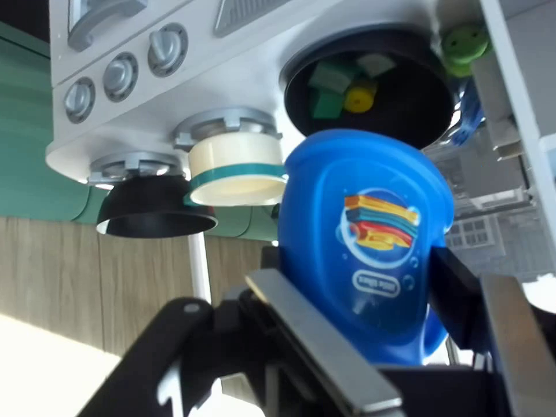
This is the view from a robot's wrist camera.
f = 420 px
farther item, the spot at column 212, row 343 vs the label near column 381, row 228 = the label near column 381, row 228
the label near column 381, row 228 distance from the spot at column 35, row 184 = 92.2 inches
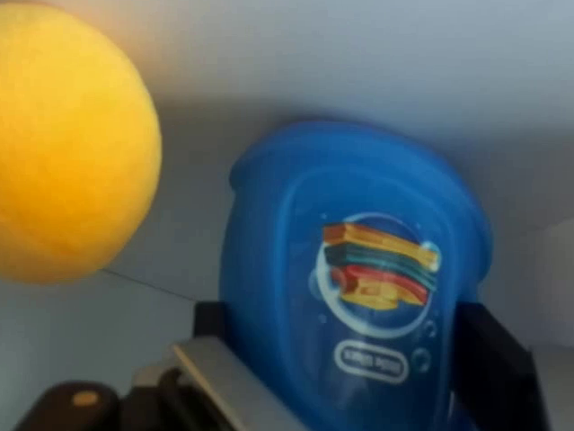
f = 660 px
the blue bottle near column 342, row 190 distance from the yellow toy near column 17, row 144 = 2.9 inches
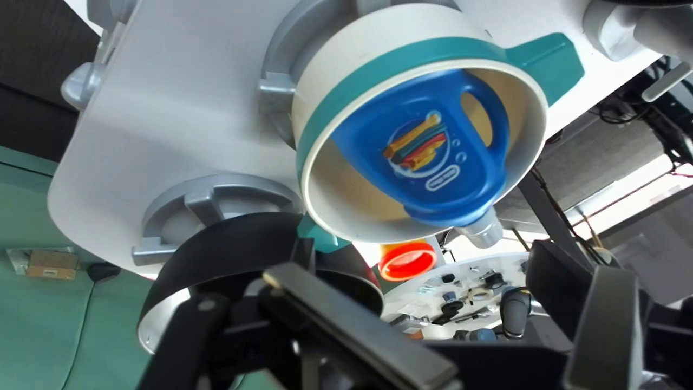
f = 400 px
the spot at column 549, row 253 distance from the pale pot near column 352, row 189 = 4.3 inches
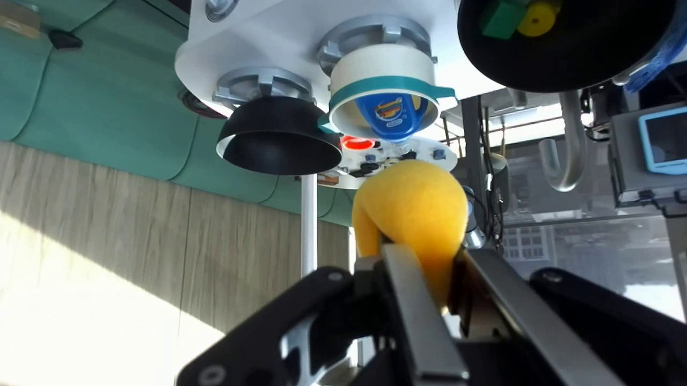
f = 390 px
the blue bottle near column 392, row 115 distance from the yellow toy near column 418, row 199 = 11.8 inches
